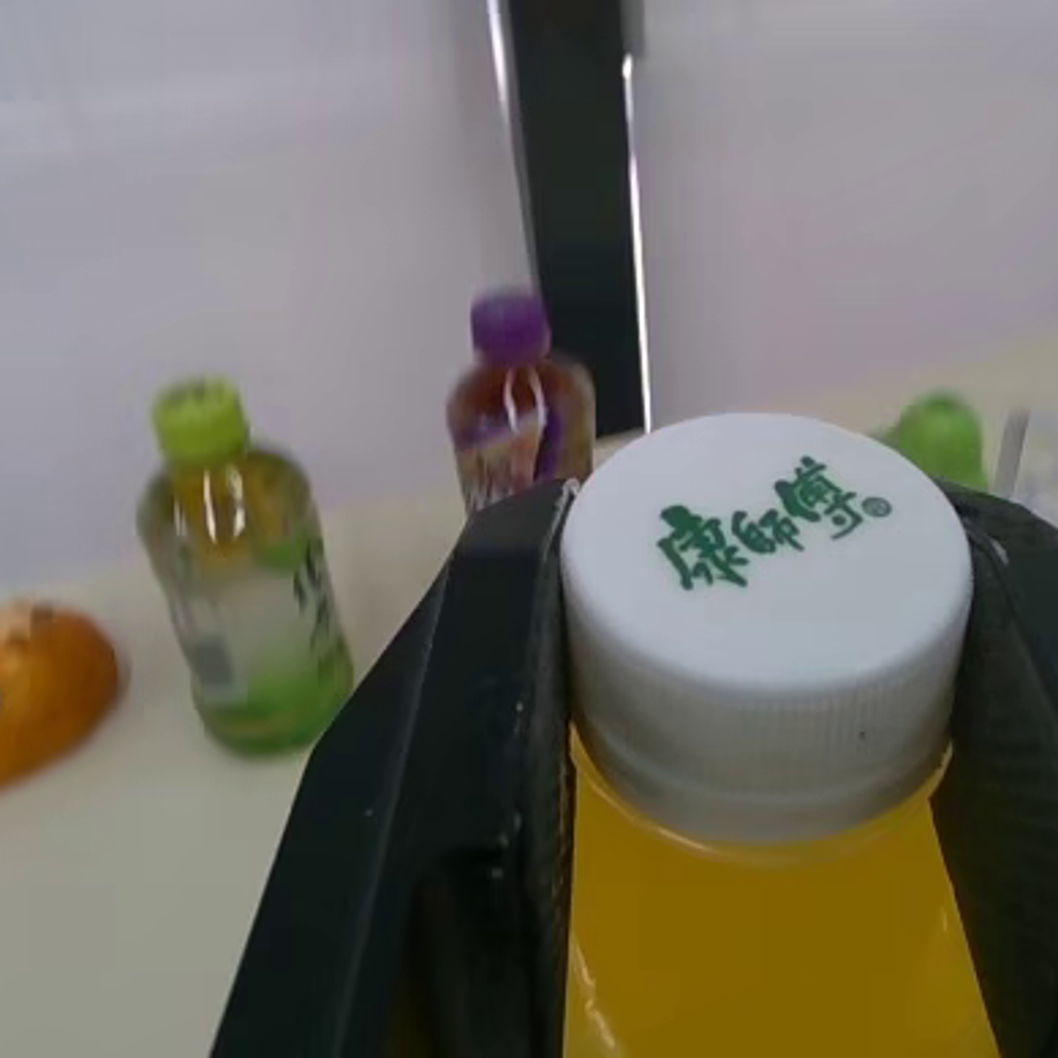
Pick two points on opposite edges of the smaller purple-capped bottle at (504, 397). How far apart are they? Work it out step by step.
True size ~ 6.0 cm
Endpoints: (448, 410), (588, 379)
Size in pixels = sqrt((588 - 448)**2 + (410 - 379)**2) = 143 px
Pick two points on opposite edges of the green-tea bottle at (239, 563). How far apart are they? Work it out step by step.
True size ~ 5.6 cm
Endpoints: (165, 584), (320, 541)
Size in pixels = sqrt((320 - 165)**2 + (584 - 541)**2) = 161 px
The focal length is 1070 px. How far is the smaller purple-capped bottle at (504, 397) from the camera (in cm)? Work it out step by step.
Distance = focal length * true size / size in pixels = 1070 * 6.0 / 143 = 44.9 cm
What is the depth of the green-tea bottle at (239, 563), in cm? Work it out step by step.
Distance = focal length * true size / size in pixels = 1070 * 5.6 / 161 = 37.2 cm
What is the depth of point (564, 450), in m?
0.442
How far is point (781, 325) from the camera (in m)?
0.795
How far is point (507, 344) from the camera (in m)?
0.428
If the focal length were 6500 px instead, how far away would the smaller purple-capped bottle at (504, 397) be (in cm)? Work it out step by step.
Distance = focal length * true size / size in pixels = 6500 * 6.0 / 143 = 272.7 cm
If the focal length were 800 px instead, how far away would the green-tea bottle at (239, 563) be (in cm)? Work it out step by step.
Distance = focal length * true size / size in pixels = 800 * 5.6 / 161 = 27.8 cm
